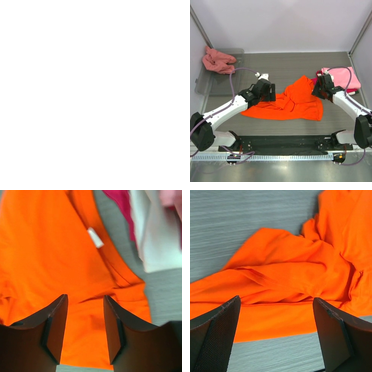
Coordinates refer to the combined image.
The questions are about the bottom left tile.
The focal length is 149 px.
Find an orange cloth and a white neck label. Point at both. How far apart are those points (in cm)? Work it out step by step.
Orange cloth: pixel (41, 247), depth ≈ 21.9 cm
White neck label: pixel (96, 237), depth ≈ 19.0 cm
Offset across the image ≈ 8.0 cm
Depth offset = 21.9 - 19.0 = 2.9 cm
Straight-line distance = sqrt(offset across the image^2 + depth offset^2) = sqrt(8.0^2 + 2.9^2) = 8.5 cm
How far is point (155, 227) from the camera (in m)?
0.128
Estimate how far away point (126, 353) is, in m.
0.063
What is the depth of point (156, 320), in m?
0.209
